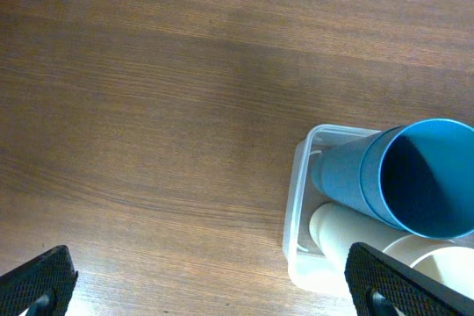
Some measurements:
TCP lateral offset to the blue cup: right: 20.4 cm
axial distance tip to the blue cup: 18.4 cm
